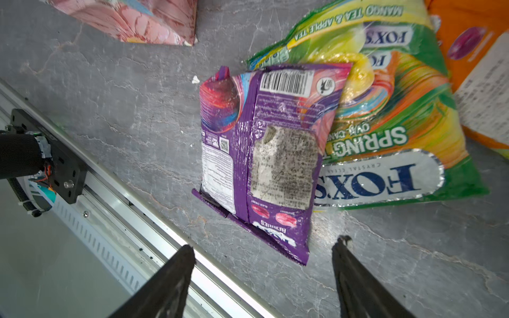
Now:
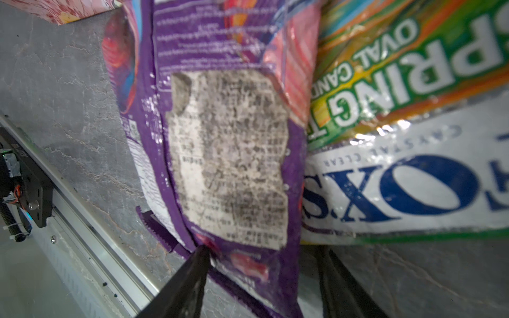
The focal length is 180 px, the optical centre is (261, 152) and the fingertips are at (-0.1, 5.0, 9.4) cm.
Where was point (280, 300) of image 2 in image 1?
[300, 238]
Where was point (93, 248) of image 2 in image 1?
[130, 221]
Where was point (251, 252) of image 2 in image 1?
[289, 211]
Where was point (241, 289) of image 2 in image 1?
[272, 237]
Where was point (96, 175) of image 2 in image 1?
[141, 163]
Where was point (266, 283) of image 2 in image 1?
[294, 229]
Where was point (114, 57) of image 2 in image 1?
[215, 100]
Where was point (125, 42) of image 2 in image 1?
[231, 98]
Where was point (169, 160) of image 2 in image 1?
[250, 163]
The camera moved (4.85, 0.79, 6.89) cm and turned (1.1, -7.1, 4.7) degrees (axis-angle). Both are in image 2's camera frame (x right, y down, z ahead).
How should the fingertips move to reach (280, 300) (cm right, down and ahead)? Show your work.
In image 1: (300, 238)
Lens distortion: small
Corrected for the turn = (300, 238) rotated by (-1.1, 7.1, -4.7) degrees = (332, 241)
Parallax in y = 241 - 300 = -59 px
Pixels from centre = 241 - 152 = 89 px
Depth = (focal length * move down - pixels from centre * move ahead) / parallax = (180 * 0.79 - 89 * 6.89) / (-59) = (142.2 - 613.21) / (-59) = -471.01 / (-59) = 8.0 cm
Right of the camera ≈ 0.8 cm
Down from the camera ≈ 6.1 cm
Offset = (right, down, depth) - fingertips = (0.8, 6.1, 8.0) - (-0.1, 5.0, 9.4) = (0.9, 1.1, -1.4) cm
Between the fingers? yes
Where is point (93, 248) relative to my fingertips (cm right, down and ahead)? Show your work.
In image 1: (130, 221)
Lens distortion: small
Corrected for the turn = (130, 221) rotated by (-1.1, 7.1, -4.7) degrees = (166, 229)
Parallax in x = 166 - 93 = 73 px
Pixels from centre = 166 - 261 = -95 px
Depth = (focal length * move right - pixels from centre * move ahead) / parallax = (180 * 4.85 - (-95) * 6.89) / 73 = (873 - (-654.55)) / 73 = 1527.55 / 73 = 20.9 cm
Right of the camera ≈ -19.5 cm
Down from the camera ≈ 10.4 cm
Offset = (right, down, depth) - fingertips = (-19.5, 10.4, 20.9) - (-0.1, 5.0, 9.4) = (-19.4, 5.4, 11.5) cm
Between the fingers? no
